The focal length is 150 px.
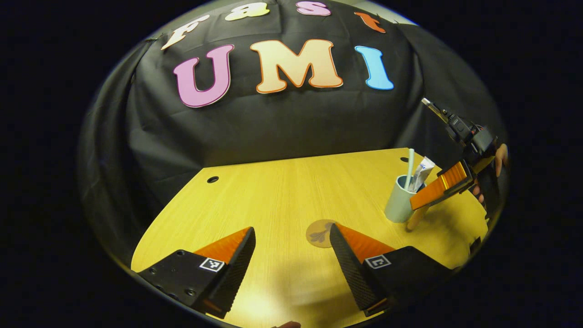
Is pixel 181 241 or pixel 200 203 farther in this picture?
pixel 200 203

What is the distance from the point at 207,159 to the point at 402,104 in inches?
39.58

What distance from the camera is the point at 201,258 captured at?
2.52 inches

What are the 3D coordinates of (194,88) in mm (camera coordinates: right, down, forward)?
(-390, -363, 414)

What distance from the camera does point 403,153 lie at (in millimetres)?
551

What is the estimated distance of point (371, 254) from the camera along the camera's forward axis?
7.6 centimetres

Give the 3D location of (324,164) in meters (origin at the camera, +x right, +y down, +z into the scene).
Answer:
(0.127, -0.009, 0.536)

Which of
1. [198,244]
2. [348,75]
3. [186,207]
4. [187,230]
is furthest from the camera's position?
[348,75]

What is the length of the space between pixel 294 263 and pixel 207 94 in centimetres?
65.8

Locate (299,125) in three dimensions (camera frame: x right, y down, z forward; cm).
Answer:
(3.3, -18.2, 55.3)

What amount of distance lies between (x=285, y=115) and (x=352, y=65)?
1.282 ft

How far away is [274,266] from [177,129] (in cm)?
68.3

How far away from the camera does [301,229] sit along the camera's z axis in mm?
270

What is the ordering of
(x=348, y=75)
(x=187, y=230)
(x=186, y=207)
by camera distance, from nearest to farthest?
(x=187, y=230)
(x=186, y=207)
(x=348, y=75)

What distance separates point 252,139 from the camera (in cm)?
56.4

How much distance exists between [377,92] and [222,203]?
0.781 meters

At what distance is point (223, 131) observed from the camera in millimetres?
533

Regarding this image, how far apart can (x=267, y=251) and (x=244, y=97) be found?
549mm

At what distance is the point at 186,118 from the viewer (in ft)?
1.554

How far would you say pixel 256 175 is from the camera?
0.509 metres

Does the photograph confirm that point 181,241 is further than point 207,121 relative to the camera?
No

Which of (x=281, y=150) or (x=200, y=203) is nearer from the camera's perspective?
(x=200, y=203)

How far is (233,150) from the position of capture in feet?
1.905
